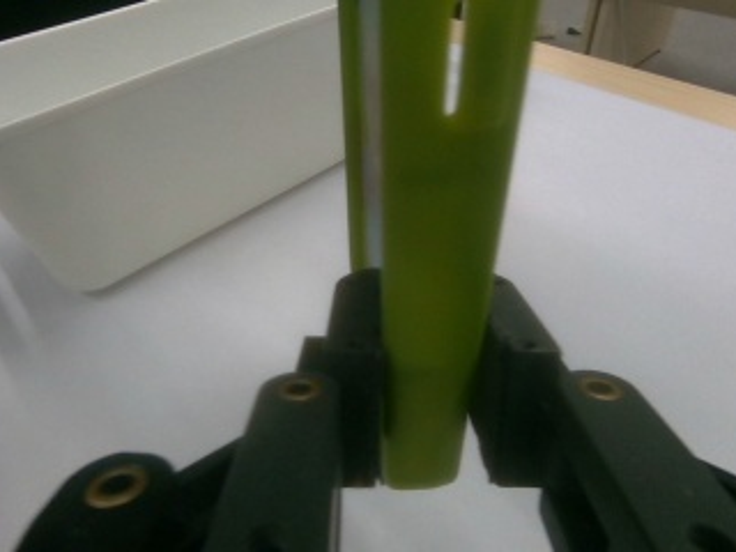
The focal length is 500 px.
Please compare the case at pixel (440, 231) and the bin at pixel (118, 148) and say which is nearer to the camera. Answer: Closer: the case
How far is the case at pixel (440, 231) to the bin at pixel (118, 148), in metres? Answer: Approximately 0.197 metres.
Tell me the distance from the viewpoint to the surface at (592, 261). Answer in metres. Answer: I'd estimate 0.248 metres.
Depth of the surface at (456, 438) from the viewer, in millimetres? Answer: Close to 88 millimetres.
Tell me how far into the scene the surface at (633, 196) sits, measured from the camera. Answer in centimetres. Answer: Close to 28.1 centimetres.
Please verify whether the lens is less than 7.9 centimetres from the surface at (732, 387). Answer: no
